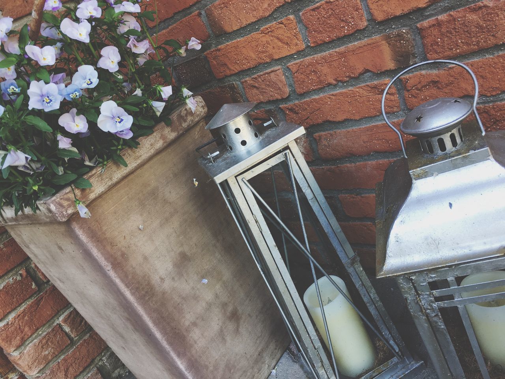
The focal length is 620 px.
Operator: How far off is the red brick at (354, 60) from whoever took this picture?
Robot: 104.2 cm
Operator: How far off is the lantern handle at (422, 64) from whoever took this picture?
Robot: 84.0 cm
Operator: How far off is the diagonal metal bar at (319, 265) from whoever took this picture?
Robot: 99.0 cm
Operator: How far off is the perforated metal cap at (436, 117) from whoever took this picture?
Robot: 80.3 cm
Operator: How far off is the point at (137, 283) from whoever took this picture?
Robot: 100.8 cm
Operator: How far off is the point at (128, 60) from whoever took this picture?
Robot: 101.5 cm
